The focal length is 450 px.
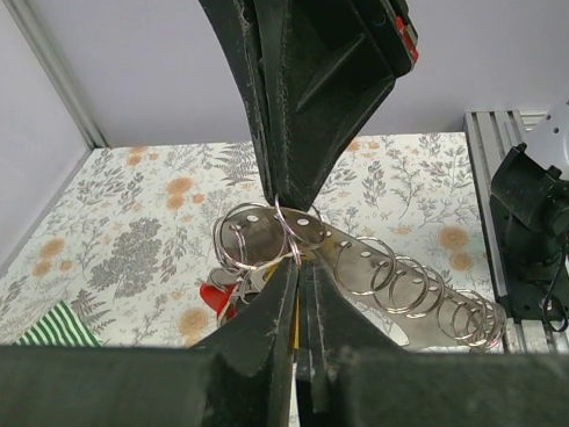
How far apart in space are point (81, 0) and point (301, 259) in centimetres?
78.6

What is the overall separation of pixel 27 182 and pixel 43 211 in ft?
0.186

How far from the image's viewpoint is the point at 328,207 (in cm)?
68.1

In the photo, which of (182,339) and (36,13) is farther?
(36,13)

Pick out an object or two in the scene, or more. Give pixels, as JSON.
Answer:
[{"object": "keyring", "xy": [282, 240]}]

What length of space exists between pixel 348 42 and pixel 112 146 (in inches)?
34.98

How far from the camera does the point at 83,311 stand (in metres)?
0.626

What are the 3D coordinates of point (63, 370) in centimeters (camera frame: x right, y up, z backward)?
(-1.6, -1.1, -3.3)

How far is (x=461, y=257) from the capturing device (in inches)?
22.46

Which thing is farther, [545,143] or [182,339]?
[182,339]

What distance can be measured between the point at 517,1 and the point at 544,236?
1.240 ft

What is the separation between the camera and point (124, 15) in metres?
0.763

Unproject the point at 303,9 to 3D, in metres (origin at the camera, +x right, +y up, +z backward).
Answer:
(0.007, 0.078, -0.173)

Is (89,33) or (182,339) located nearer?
(182,339)

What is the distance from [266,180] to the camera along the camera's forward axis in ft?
0.515

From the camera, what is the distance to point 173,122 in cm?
90.4

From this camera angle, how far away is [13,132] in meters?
0.774

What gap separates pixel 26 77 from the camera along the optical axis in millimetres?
802
